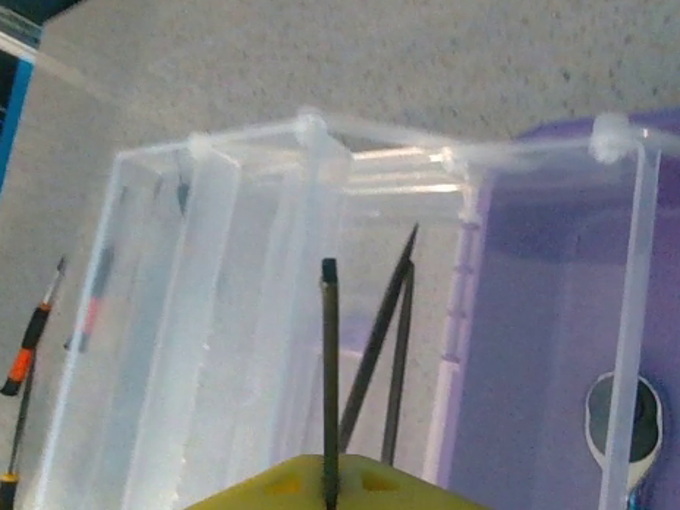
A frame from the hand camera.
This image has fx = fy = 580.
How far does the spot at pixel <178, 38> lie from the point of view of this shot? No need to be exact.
About 20 inches.

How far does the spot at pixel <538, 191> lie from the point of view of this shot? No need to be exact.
About 8 inches.

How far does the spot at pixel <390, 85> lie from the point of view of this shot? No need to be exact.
About 13 inches.

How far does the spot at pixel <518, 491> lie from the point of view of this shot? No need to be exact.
About 9 inches.

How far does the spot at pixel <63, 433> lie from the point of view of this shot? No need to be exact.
About 9 inches.

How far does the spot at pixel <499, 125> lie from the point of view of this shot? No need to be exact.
About 11 inches.

